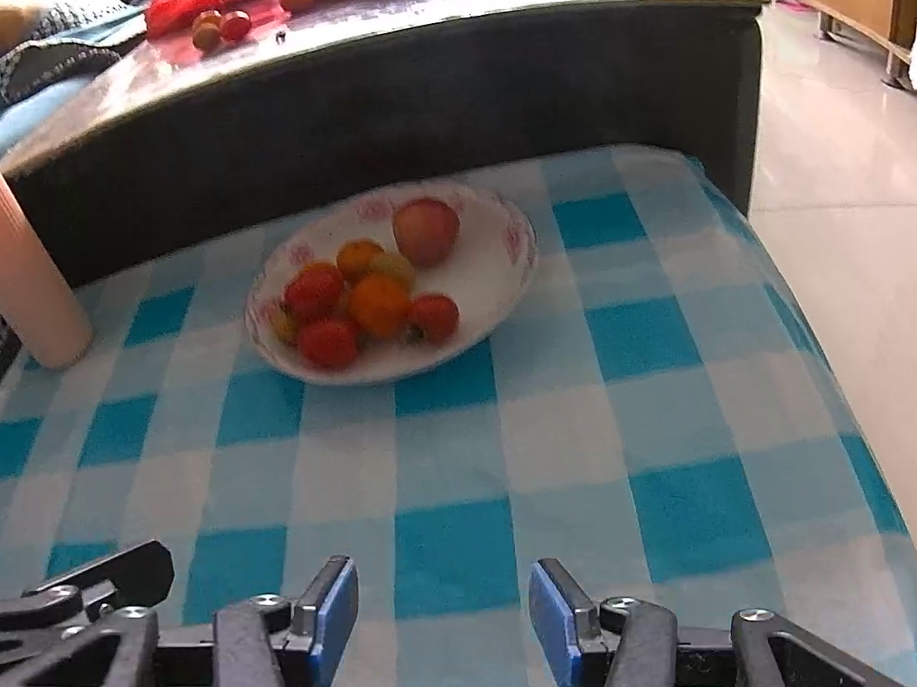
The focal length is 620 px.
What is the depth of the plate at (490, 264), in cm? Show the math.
Real span: about 18.1 cm
Edge pixels: (252, 341), (531, 225)
Span in the image = sqrt((531 - 252)^2 + (341 - 225)^2) = 302 px
Distance from the camera = focal length * real span / span in the image = 620 * 18.1 / 302 = 37.2 cm
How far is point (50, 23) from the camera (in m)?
0.914
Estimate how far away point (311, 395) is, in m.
0.356
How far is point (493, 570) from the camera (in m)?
0.267
